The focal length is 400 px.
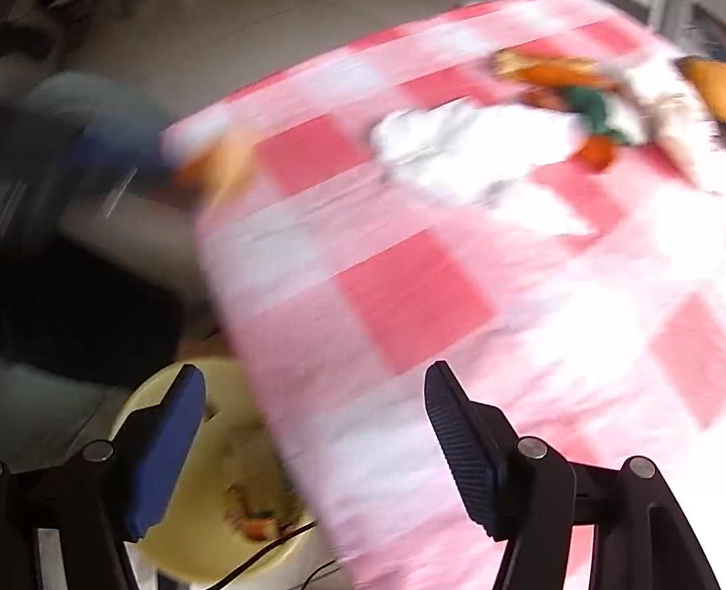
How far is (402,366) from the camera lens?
163 millimetres

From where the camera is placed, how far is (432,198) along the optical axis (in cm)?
20.2

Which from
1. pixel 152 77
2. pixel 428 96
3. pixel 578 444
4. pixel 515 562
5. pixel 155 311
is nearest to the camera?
pixel 515 562

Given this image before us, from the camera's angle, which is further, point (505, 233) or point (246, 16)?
point (246, 16)

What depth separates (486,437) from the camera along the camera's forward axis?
0.268 ft

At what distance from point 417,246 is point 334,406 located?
8.4 cm

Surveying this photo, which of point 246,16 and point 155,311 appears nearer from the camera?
point 155,311

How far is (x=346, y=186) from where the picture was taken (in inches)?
8.28

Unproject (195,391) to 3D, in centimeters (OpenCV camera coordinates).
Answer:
(-4.5, 2.7, 10.2)

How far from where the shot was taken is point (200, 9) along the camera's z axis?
4.740 feet

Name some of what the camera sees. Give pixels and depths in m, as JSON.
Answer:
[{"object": "white wrapper", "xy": [472, 146], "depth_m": 0.214}, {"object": "green scrap", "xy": [600, 110], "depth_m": 0.186}]

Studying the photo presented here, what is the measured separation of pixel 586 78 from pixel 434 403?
9.59 inches

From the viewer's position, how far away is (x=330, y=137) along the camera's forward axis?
230 mm

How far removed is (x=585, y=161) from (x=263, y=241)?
191 millimetres

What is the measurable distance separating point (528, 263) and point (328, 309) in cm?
9.6

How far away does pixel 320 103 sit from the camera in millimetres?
247

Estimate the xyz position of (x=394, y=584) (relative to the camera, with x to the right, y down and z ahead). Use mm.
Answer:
(15, 107, 121)

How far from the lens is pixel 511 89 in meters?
0.241
